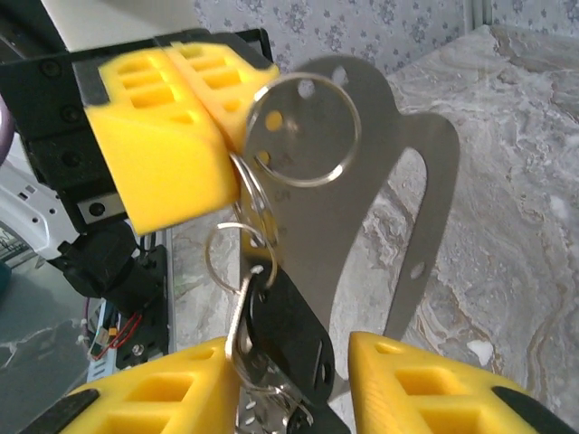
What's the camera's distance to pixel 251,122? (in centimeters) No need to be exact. 8 cm.
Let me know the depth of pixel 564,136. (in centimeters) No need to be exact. 42 cm.
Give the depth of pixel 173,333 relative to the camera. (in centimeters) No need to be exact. 45 cm.
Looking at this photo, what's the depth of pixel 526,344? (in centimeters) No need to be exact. 29 cm.
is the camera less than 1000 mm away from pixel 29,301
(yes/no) Yes.
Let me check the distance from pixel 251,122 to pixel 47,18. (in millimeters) 162 mm.
